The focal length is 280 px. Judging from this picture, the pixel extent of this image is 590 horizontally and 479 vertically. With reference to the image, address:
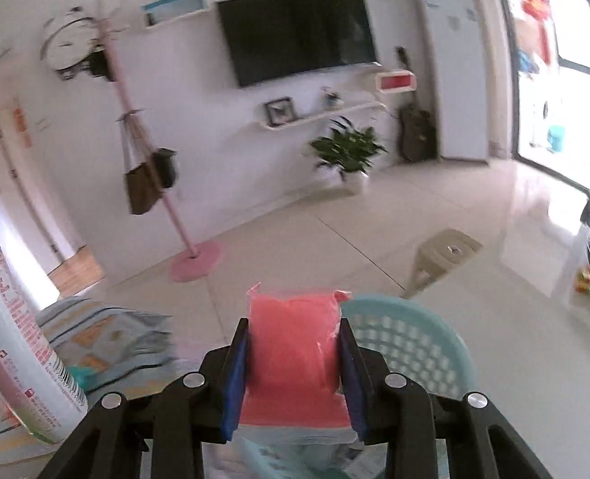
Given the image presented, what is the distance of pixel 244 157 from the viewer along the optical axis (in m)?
1.742

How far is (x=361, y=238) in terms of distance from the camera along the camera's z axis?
4.984ft

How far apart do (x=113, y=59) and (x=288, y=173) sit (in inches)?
54.01

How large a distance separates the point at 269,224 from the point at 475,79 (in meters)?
1.978

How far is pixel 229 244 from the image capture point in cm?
177.3

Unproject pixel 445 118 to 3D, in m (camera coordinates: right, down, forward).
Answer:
(1.226, -1.020, 1.901)

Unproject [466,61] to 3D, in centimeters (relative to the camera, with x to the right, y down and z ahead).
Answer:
(130.0, -139.9, 151.8)

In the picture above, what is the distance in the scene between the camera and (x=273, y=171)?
73.54 inches

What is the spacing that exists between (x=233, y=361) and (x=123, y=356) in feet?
0.787

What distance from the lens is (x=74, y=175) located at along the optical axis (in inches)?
50.98

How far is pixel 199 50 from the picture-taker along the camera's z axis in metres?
1.299

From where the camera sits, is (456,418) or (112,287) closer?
(456,418)

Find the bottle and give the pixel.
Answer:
[1, 306]

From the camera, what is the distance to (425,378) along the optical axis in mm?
311

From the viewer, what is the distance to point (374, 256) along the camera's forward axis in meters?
1.373

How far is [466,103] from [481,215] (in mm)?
1015

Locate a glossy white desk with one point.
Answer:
[546,352]

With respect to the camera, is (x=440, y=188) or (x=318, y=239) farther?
(x=440, y=188)

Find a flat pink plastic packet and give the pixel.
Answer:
(292, 352)

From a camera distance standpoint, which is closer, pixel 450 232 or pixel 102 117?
pixel 450 232
